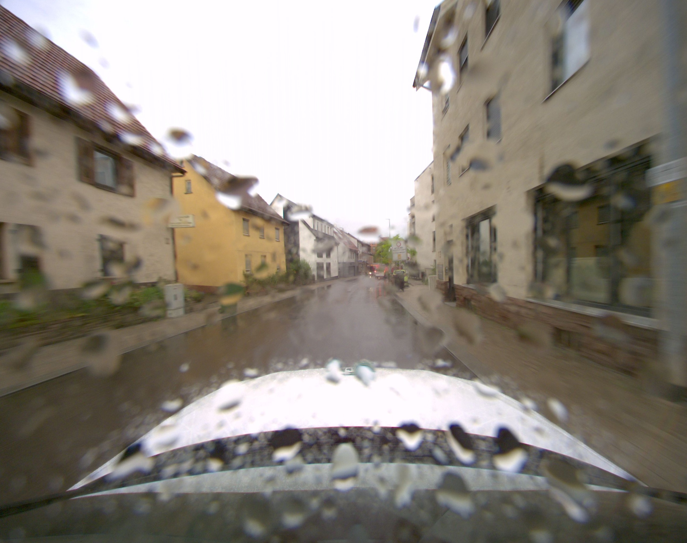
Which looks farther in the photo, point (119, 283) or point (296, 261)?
point (296, 261)

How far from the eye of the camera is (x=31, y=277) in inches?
239

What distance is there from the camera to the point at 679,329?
285 centimetres

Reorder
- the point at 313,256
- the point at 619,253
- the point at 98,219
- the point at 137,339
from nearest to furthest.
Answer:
the point at 619,253 < the point at 137,339 < the point at 98,219 < the point at 313,256

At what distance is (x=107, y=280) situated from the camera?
7.83m

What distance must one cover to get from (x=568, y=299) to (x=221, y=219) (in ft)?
54.6

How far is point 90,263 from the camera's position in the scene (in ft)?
24.4

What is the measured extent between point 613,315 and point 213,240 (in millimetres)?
18099

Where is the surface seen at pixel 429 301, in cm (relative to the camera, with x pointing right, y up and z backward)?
(364, -141, -1154)

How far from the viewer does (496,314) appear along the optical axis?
22.7 feet

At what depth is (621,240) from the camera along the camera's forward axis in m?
3.78

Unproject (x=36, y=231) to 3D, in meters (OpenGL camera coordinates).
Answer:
(-7.58, 0.93, -6.26)

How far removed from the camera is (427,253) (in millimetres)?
32367

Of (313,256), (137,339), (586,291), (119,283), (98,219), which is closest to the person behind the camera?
(586,291)

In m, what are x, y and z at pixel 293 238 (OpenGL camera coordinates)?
(-6.84, 3.90, -32.19)

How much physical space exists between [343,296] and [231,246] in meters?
7.87

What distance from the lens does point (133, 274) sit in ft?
29.1

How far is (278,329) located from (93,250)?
6.08 metres

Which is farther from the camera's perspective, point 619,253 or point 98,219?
point 98,219

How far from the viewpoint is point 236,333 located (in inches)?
398

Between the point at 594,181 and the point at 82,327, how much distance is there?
36.4 feet

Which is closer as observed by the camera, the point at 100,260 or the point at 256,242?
the point at 100,260

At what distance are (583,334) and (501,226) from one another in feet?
10.2
